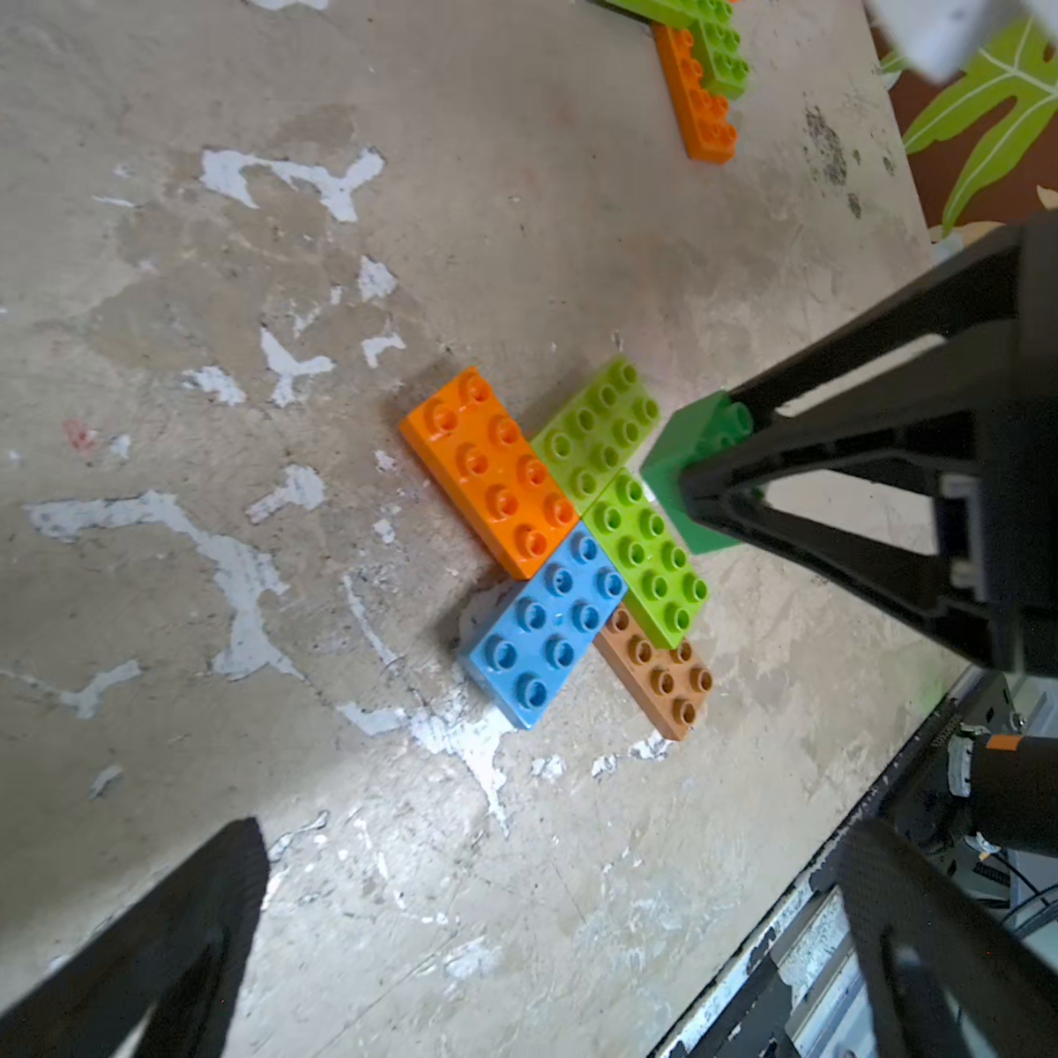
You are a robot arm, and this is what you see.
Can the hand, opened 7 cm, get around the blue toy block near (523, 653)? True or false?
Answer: true
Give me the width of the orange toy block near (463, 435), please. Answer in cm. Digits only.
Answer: 3.3
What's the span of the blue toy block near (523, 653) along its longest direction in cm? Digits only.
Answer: 6.2
